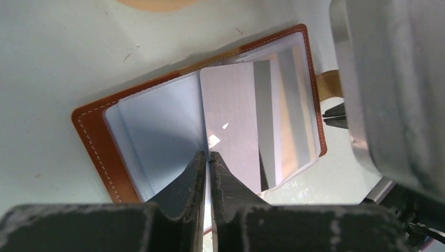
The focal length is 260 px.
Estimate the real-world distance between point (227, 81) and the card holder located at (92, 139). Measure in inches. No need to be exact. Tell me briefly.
Best guess: 3 inches.
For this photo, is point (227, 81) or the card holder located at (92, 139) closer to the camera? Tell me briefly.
It looks like the card holder located at (92, 139) is nearer.
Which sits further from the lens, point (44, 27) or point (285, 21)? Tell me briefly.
That would be point (285, 21).
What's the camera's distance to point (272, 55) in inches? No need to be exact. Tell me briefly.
6 inches from the camera.
